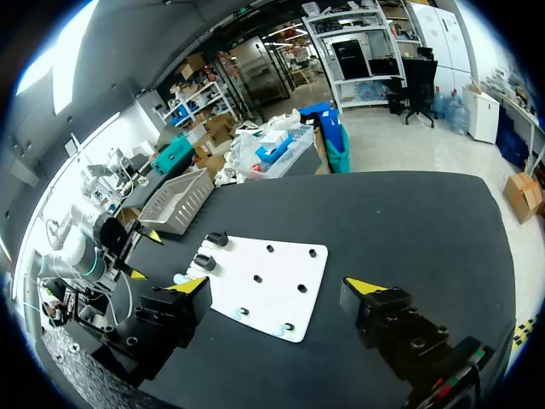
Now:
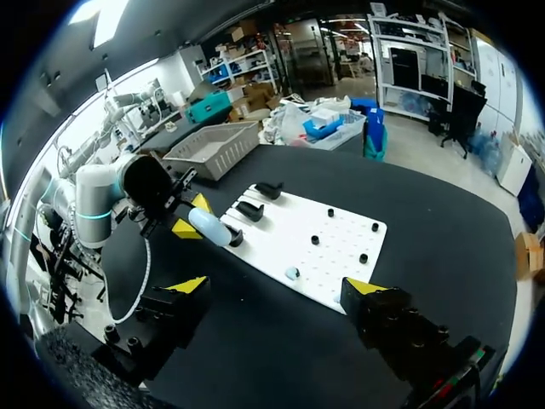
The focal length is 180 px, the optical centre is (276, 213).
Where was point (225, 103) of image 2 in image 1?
[186, 148]
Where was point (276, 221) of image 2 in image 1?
[226, 267]
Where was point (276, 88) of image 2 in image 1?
[235, 115]
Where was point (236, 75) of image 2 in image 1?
[195, 112]
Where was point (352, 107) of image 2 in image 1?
[304, 118]
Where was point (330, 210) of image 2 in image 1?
[269, 246]
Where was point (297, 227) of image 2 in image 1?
[243, 268]
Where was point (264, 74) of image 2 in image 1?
[221, 105]
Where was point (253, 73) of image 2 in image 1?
[211, 107]
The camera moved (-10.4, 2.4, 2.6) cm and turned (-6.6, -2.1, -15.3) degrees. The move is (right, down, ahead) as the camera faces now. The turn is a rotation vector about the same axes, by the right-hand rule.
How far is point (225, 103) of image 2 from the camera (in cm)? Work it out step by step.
Same point in image 1: (186, 148)
Lens distortion: too large to triangulate
Depth by eye ~ 127.7 cm
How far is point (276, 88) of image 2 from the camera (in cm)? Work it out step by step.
Same point in image 1: (235, 115)
Lens distortion: too large to triangulate
Depth by eye ~ 286.2 cm
